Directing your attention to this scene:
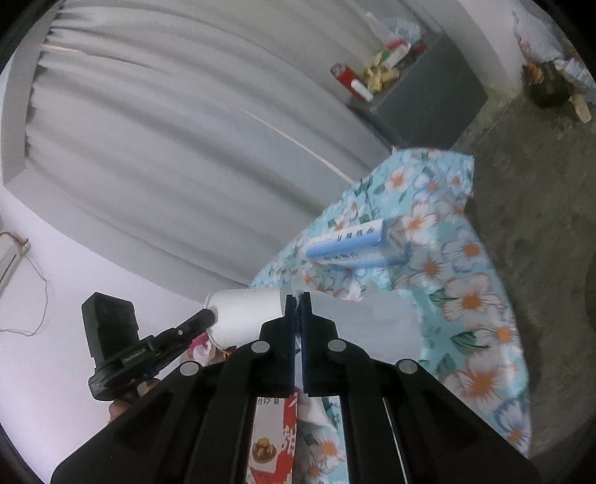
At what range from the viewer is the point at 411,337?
219mm

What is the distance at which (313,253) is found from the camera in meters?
0.330

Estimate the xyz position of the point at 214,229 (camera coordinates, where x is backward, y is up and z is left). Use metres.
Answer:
(-1.307, 0.105, 0.481)

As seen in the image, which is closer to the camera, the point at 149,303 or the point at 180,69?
the point at 180,69

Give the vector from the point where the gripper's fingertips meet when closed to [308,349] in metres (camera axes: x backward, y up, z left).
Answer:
(0.045, -0.004, -0.004)

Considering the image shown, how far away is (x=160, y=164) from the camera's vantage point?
39.60 inches

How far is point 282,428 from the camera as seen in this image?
0.851 feet

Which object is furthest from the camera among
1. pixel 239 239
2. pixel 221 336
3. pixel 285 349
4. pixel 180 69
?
pixel 239 239

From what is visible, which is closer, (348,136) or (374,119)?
(374,119)

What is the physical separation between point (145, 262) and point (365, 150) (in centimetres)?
142.2

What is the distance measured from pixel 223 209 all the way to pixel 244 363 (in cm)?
124.5

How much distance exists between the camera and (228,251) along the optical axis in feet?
4.657

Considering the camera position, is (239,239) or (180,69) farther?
(239,239)

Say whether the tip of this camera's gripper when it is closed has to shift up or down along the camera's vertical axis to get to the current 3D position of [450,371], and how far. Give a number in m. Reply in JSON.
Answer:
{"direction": "down", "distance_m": 0.087}

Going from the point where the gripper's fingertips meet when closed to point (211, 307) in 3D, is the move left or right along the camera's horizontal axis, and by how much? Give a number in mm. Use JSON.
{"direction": "left", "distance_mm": 90}

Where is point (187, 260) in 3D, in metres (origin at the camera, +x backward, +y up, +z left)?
(-1.434, -0.094, 0.724)

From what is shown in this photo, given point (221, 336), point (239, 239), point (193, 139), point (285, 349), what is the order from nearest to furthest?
point (285, 349), point (221, 336), point (193, 139), point (239, 239)

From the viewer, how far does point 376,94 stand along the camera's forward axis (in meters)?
0.722

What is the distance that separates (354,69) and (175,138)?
0.929 m

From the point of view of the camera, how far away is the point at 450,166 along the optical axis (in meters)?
0.378

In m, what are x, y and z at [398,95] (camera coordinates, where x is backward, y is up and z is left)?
(-0.643, 0.554, -0.379)

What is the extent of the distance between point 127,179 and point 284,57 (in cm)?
104.6

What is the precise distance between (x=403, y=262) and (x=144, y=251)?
1486mm

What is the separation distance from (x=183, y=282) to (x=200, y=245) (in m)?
0.265

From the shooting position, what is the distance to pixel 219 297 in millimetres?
233

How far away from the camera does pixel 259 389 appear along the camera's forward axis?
6.9 centimetres

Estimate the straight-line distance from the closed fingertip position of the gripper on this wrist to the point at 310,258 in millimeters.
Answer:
214
